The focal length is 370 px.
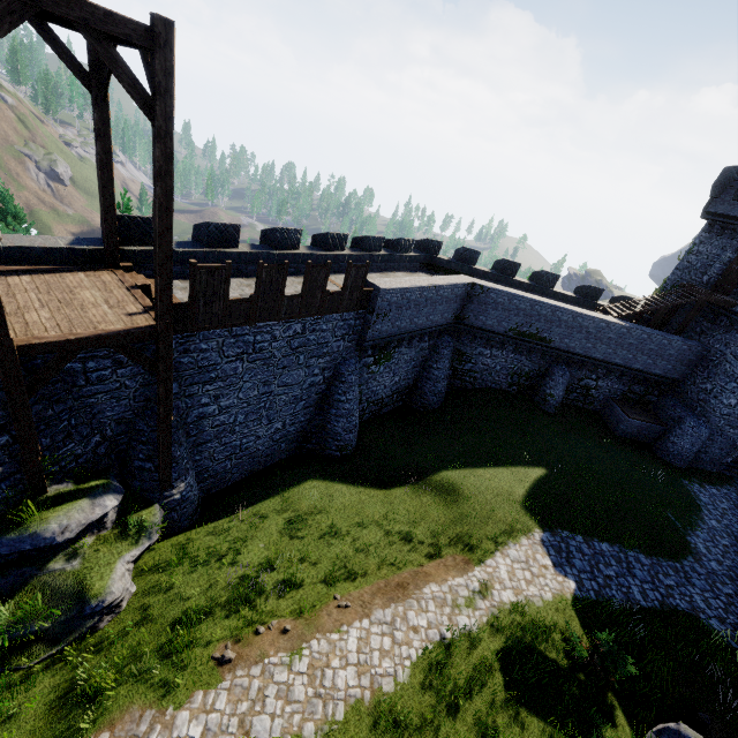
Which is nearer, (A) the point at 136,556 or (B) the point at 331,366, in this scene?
(A) the point at 136,556

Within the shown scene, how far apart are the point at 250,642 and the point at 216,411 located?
24.0 feet

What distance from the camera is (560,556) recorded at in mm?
14648

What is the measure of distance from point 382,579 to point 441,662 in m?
3.05

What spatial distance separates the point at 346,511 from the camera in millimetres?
15852

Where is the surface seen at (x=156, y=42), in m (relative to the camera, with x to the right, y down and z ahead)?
(-3.68, -5.65, 6.38)

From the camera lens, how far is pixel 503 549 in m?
14.4

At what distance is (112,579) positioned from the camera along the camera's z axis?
9945 mm

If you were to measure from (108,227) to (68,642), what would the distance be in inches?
432

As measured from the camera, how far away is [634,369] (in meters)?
24.6

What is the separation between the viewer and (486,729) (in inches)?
366

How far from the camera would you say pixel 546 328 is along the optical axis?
23.0m

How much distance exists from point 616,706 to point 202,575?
12707 mm

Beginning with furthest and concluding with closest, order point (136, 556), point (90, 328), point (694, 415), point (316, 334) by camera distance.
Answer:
point (694, 415), point (316, 334), point (136, 556), point (90, 328)

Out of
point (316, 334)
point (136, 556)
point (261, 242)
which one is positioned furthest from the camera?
point (261, 242)

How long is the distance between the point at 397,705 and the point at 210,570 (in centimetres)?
659

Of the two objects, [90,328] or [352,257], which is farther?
[352,257]

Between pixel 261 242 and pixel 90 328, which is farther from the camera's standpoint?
pixel 261 242

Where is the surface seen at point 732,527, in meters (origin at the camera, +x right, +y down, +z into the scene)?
(19.23, 8.38, 19.50)

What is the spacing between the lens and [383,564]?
1341 cm

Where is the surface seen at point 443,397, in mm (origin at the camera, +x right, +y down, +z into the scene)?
(4935, 1875, 24484)

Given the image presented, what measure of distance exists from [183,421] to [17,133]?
349 feet

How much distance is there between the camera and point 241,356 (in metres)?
13.1
